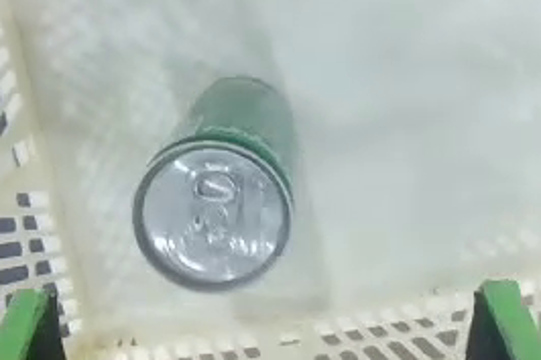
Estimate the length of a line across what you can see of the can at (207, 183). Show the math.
True size ≈ 4.7 cm
Edges: (142, 181), (292, 186)
Size in the image = √((292 − 142)² + (186 − 181)²) = 150 px
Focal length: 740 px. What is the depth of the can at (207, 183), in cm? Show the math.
Distance = focal length × true size ÷ size in the image = 740 × 4.7 ÷ 150 = 23.2 cm
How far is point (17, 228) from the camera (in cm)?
32.2
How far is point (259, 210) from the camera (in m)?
0.229
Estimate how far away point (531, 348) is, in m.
0.110
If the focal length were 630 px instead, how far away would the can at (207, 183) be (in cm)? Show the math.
Distance = focal length × true size ÷ size in the image = 630 × 4.7 ÷ 150 = 19.7 cm
